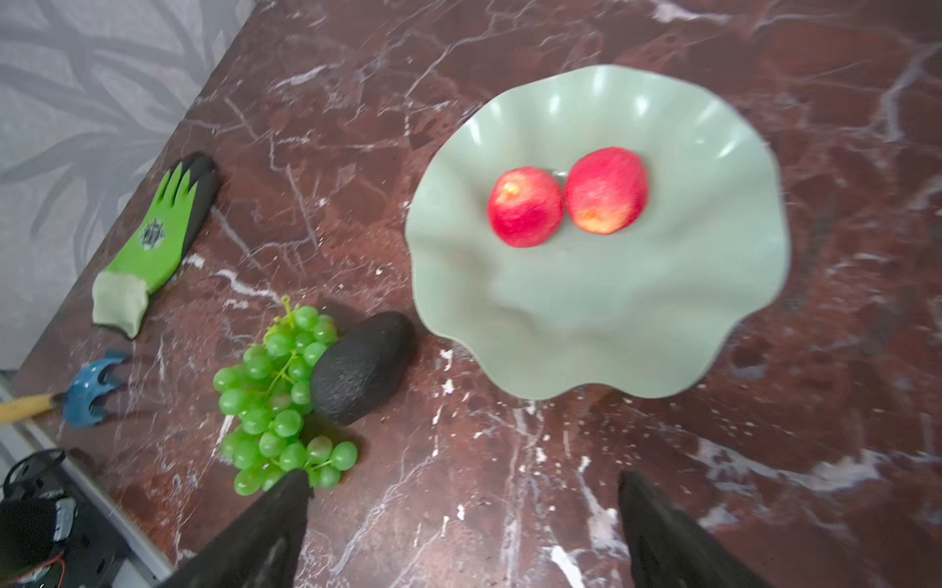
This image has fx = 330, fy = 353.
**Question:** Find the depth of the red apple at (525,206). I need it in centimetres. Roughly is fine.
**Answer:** 24 centimeters

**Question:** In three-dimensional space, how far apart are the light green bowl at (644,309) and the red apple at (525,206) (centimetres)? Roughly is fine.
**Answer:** 10 centimeters

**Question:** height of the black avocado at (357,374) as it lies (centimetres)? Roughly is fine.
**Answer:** 6 centimeters

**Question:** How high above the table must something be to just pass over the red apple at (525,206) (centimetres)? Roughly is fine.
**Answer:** 6 centimeters

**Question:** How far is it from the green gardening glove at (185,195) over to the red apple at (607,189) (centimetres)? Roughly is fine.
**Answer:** 50 centimeters

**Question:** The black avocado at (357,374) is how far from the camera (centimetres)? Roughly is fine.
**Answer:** 23 centimeters

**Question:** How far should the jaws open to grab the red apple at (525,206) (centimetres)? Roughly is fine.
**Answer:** 5 centimeters

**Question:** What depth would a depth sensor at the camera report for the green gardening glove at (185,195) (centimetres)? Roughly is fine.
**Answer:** 43 centimeters

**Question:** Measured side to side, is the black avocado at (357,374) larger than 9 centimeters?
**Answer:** no

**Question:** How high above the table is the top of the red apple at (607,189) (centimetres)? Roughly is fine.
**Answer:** 6 centimeters

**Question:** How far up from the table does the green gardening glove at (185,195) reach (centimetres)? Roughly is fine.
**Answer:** 3 centimeters

